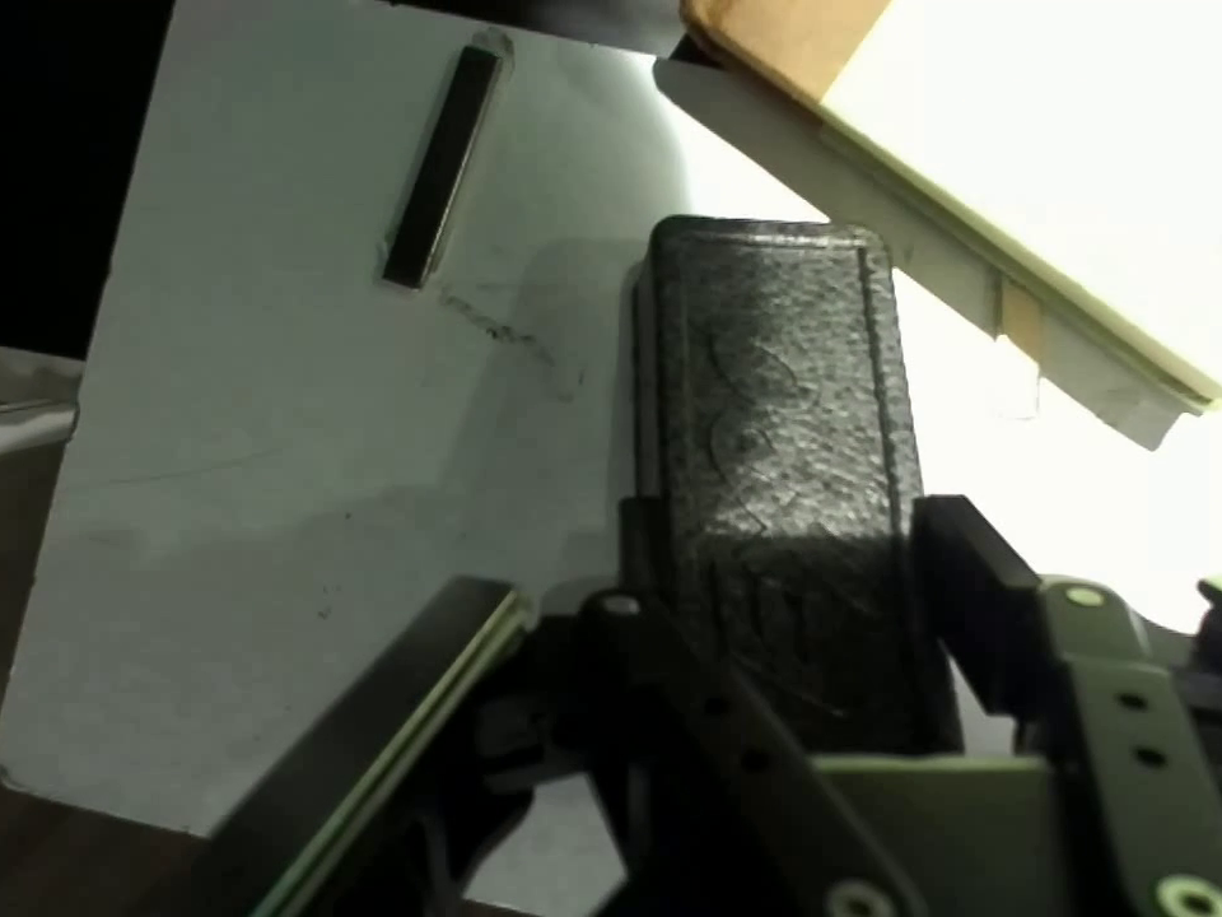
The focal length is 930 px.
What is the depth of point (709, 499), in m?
0.17
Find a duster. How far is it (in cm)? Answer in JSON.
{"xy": [778, 368], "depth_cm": 18.0}
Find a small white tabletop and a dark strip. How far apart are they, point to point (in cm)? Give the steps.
Small white tabletop: at (246, 511), depth ~ 22.3 cm
Dark strip: at (446, 164), depth ~ 21.6 cm
Difference in the image plane ~ 9.4 cm
Depth difference = 22.3 - 21.6 = 0.7 cm
Total distance = sqrt(difference in the image plane**2 + depth difference**2) = sqrt(9.4**2 + 0.7**2) = 9.4 cm
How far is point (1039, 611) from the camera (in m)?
0.12
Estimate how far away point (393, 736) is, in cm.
9.8
